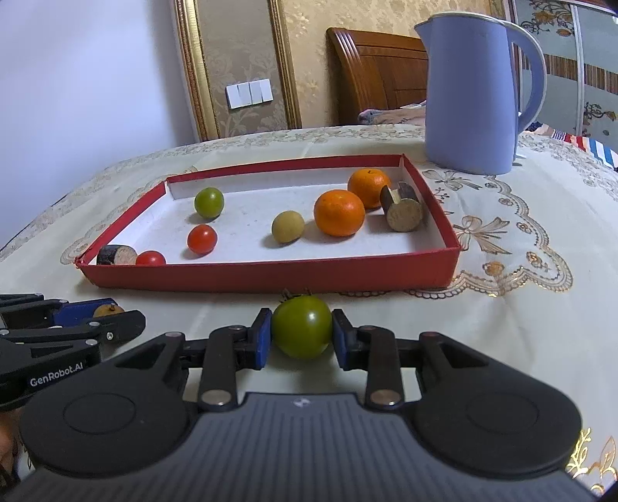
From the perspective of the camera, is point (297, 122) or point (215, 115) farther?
point (297, 122)

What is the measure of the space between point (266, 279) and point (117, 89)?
102.2cm

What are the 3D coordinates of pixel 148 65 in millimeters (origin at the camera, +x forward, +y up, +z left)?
(775, 646, 551)

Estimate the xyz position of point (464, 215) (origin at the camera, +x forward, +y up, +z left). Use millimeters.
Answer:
(251, 30, -161)

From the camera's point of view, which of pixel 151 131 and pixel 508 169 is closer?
pixel 508 169

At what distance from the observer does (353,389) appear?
0.434 ft

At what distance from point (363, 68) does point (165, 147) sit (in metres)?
0.89

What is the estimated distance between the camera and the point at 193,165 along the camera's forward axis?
1.613ft

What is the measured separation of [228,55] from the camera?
841 millimetres

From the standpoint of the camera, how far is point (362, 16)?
105.3 cm

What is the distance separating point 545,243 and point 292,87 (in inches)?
41.76

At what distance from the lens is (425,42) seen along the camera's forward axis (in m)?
0.31

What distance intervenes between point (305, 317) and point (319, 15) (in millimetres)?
1335

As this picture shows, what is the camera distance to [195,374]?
137mm

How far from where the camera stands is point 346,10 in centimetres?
100.2

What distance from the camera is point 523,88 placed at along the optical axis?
7.021 ft

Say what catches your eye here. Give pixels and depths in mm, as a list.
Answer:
- blue jug (475, 93): 289 mm
- green tomato (302, 331): 125 mm
- pale round longan (288, 227): 238 mm

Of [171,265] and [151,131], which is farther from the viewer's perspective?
[151,131]
